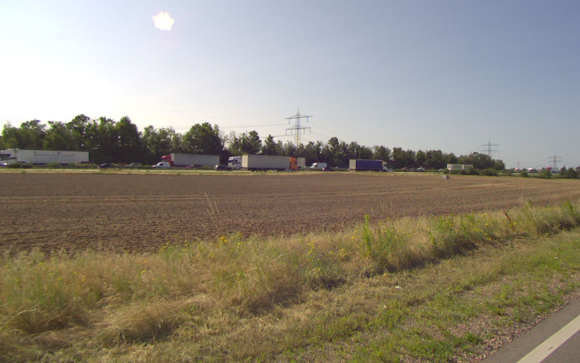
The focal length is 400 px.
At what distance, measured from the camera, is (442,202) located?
2800cm

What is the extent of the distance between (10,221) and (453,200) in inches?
1060

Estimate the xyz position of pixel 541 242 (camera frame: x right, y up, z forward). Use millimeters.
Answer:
(5709, -1321, 9255)

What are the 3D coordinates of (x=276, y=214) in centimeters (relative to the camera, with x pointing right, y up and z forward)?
(-56, -135, 1747)

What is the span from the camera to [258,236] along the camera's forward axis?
11.2 m

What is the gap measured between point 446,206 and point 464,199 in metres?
6.59

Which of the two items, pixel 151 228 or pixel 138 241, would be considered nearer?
pixel 138 241

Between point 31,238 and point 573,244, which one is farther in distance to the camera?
point 31,238

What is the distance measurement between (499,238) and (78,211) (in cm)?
1463

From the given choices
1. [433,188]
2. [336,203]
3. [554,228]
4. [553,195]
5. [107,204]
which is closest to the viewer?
[554,228]

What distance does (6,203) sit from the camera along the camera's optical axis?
19.1 m

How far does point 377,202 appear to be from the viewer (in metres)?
26.6

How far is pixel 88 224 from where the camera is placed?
40.3ft

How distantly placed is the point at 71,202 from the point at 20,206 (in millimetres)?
3544

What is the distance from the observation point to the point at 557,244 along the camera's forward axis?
895 cm

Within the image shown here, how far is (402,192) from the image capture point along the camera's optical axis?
3821 cm

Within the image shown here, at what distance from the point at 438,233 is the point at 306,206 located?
14610 millimetres

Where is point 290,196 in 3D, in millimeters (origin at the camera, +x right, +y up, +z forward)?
(-6, -1100, 31405)

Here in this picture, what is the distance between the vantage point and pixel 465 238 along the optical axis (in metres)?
8.33

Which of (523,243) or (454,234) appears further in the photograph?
(523,243)

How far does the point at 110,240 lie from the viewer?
9.86m

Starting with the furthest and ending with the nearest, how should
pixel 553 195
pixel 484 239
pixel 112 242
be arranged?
pixel 553 195, pixel 112 242, pixel 484 239

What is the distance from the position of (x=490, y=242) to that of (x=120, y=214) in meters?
12.4
